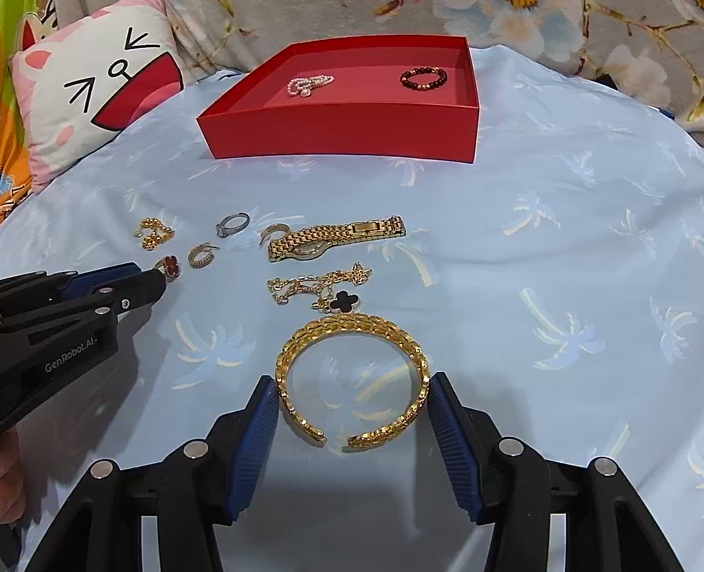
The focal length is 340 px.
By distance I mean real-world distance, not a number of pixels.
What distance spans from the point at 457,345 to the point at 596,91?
16.97 inches

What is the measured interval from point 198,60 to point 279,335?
698 mm

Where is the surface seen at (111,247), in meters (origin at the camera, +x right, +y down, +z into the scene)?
(-0.194, -0.033, 0.222)

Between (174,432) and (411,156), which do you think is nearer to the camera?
(174,432)

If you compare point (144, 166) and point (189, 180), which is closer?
point (189, 180)

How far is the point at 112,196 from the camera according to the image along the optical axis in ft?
0.94

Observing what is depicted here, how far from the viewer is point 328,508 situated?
3.96 inches

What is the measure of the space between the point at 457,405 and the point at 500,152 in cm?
23.4

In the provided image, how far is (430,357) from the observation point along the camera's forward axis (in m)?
0.14

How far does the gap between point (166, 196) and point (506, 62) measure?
44.6 centimetres

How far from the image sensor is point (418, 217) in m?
0.20

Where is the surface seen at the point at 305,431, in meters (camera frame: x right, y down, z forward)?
(-0.017, 0.054, 0.117)

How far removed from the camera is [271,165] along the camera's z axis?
26.5 centimetres

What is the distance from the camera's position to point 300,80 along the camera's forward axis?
353 millimetres

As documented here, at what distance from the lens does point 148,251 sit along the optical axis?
0.21 m

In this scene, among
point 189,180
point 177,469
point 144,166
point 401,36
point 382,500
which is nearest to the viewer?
point 177,469

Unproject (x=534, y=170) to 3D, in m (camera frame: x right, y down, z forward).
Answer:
(0.145, -0.094, 0.229)

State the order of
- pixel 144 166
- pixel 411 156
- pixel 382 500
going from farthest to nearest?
pixel 144 166
pixel 411 156
pixel 382 500

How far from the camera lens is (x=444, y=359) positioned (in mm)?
137

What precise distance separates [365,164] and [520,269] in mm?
144

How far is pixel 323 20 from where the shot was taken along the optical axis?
0.43 meters

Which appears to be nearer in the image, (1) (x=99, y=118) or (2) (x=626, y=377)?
(2) (x=626, y=377)

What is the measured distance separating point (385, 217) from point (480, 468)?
160 millimetres
